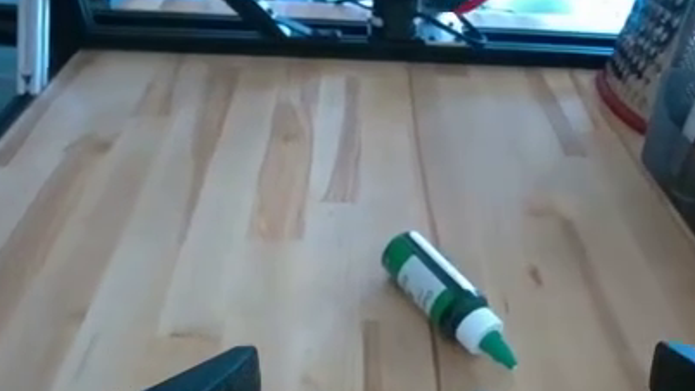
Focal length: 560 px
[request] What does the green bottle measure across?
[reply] 1.3 in
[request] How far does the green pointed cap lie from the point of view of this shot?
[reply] 13.2 in
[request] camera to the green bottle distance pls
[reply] 13.6 in
